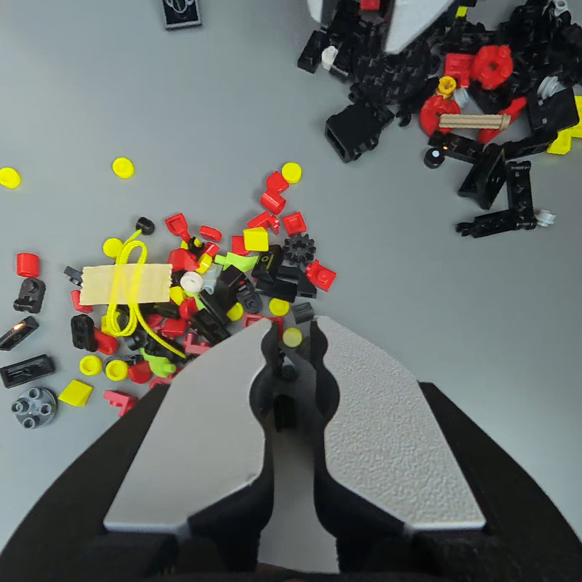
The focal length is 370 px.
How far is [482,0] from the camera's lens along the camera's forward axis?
0.185 m

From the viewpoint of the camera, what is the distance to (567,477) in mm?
130

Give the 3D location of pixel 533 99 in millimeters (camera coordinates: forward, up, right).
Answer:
(161, 74, 97)

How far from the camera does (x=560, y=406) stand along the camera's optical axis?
0.137 metres

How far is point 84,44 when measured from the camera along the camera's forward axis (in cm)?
18.6

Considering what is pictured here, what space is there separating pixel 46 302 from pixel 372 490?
0.150 metres

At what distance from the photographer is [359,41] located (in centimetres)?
17.4

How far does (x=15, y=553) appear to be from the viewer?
0.175ft

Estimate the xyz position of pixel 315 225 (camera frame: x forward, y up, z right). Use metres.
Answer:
(0.160, 0.025, 0.011)

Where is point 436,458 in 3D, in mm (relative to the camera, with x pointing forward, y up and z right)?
(70, -34, 29)

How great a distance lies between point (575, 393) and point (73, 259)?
0.208 metres

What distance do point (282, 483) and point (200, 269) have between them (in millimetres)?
88

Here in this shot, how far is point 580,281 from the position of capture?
0.150 m

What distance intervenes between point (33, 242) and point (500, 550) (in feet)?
0.616

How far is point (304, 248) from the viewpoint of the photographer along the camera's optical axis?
14.9cm

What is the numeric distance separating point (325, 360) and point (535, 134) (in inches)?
5.33

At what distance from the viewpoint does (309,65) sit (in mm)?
176
